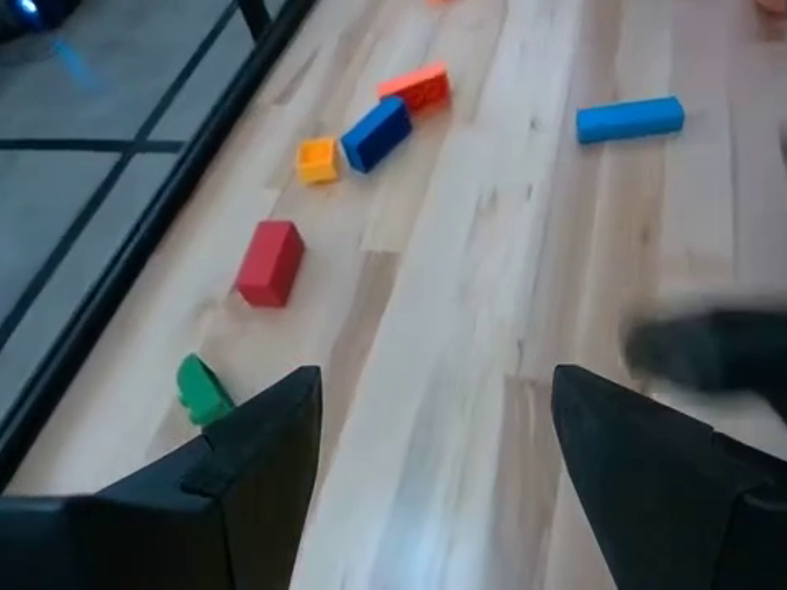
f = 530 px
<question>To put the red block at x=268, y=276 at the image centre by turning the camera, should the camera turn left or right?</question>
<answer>left</answer>
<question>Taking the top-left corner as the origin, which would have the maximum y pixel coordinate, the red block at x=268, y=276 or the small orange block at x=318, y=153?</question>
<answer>the red block</answer>
